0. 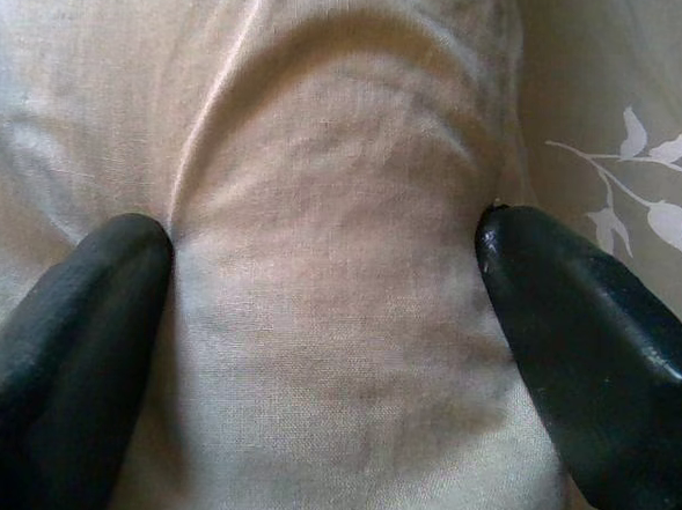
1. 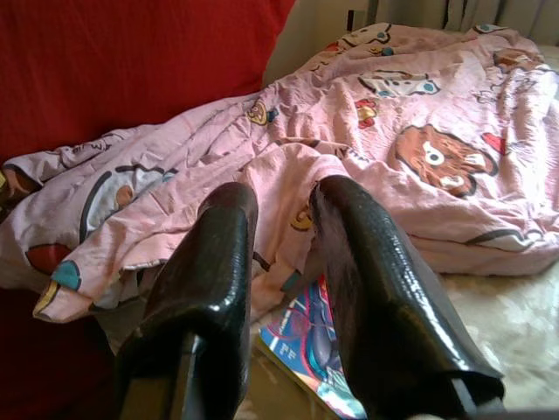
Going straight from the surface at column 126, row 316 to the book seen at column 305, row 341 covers 252 mm.
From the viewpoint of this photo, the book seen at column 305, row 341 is 410 mm away.
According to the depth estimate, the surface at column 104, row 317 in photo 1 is 494 mm from the camera.
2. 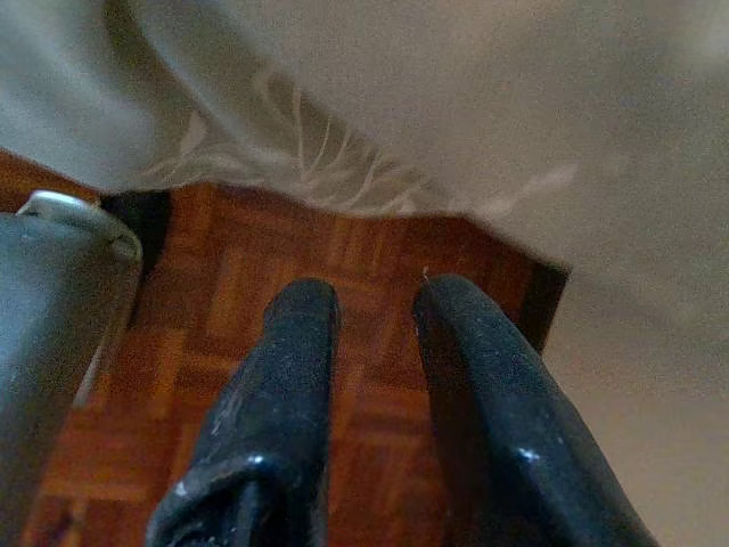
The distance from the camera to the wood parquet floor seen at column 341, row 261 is 706 mm.
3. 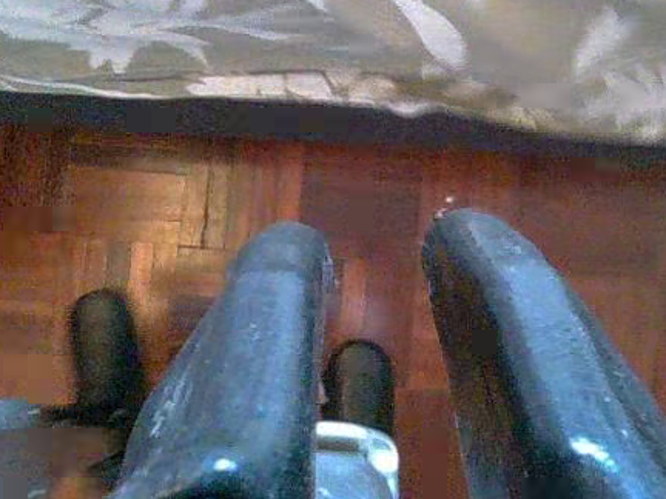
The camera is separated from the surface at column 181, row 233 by 696 mm.
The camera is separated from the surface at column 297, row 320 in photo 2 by 74 mm.
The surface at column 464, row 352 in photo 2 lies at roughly 69 mm from the camera.
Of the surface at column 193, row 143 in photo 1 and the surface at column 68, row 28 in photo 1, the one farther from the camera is the surface at column 193, row 143 in photo 1.
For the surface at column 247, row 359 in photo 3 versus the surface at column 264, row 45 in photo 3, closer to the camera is the surface at column 247, row 359 in photo 3.
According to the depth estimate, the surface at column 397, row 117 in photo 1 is 803 mm from the camera.
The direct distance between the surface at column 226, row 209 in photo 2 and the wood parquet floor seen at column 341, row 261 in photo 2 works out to 187 mm.
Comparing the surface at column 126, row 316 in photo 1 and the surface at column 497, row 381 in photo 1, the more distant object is the surface at column 126, row 316 in photo 1.
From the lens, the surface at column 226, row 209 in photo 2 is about 637 mm away.
